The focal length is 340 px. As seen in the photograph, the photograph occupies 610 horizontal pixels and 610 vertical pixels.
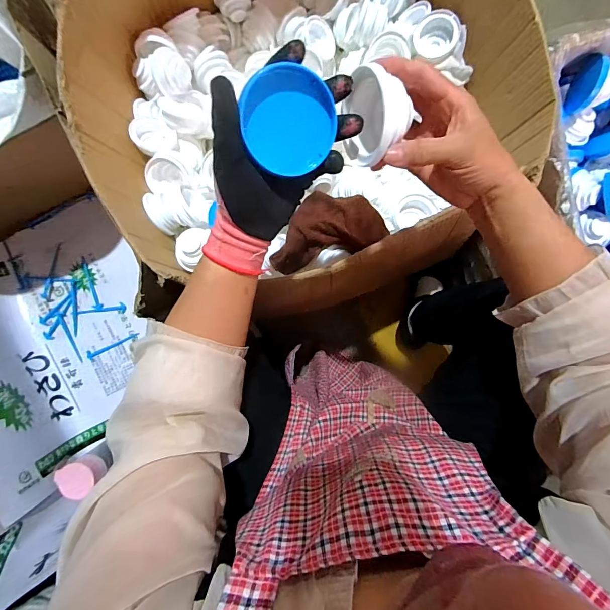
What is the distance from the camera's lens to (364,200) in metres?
0.538

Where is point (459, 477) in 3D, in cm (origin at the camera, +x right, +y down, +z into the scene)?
(12.9, 14.4, 28.7)

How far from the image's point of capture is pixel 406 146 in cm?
27.9

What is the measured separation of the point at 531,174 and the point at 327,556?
0.504m

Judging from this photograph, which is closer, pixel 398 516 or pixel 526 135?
pixel 398 516

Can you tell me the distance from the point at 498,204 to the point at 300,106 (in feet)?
0.615

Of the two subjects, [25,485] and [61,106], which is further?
[25,485]

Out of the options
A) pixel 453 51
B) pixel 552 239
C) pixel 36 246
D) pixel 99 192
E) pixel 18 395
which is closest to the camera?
pixel 552 239

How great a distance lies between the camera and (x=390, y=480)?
276 mm

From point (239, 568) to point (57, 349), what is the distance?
0.803 m

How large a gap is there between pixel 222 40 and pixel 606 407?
2.661ft

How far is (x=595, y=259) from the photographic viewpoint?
298 millimetres

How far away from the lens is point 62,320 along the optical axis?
808 mm

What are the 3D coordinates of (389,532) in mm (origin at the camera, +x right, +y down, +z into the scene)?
(57, 152, 230)

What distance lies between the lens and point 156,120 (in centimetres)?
60.3

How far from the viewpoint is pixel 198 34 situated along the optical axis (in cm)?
63.5

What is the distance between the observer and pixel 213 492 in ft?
0.979

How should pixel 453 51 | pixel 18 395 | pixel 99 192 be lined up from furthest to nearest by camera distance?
pixel 18 395 > pixel 453 51 > pixel 99 192

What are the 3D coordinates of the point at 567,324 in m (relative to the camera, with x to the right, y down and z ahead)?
(0.233, 0.018, 0.306)

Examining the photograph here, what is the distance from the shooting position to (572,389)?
31.7 cm

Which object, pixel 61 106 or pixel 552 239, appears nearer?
pixel 552 239

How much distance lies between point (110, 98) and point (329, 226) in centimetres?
40.9

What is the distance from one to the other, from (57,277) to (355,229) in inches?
28.26
